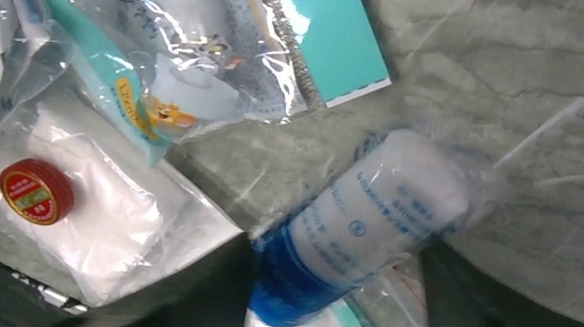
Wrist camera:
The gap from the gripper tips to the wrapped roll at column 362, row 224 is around 4 centimetres.
